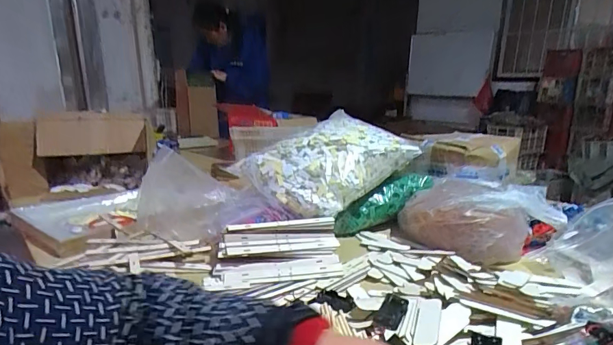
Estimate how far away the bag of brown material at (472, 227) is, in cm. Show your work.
Endpoints: (401, 208), (565, 226)
Physical size ≈ 35.5 cm
Apparent size = √((565 − 401)² + (226 − 208)²) = 165 px
Focal length ≈ 410 px
Depth = focal length × physical size ÷ apparent size = 410 × 35.5 ÷ 165 = 88.2 cm
